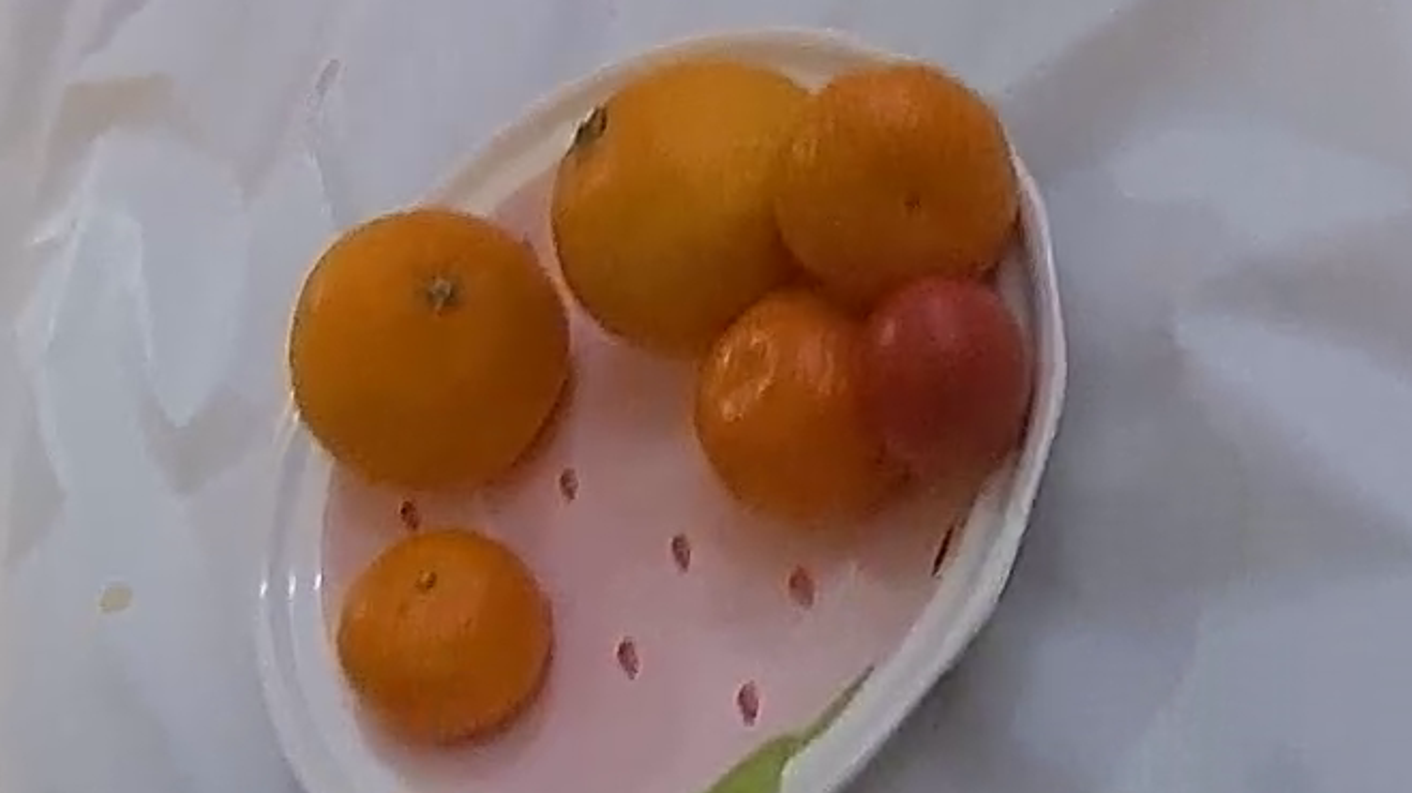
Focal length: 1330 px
If the small orange at (x=427, y=326) is towed to the left on screen, is it being pulled toward the red fruit at (x=939, y=346)? Answer: No.
Would the claim 'the red fruit at (x=939, y=346) sits to the left of the small orange at (x=427, y=326) from the camera's view' be a mistake? Answer: Yes.
Is it a mistake to try to cover the red fruit at (x=939, y=346) with a cloth cut exactly to the outline of the small orange at (x=427, y=326)? Answer: No.
If a camera's view just spans the red fruit at (x=939, y=346), would the small orange at (x=427, y=326) at that same distance fit inside it too? Answer: No.
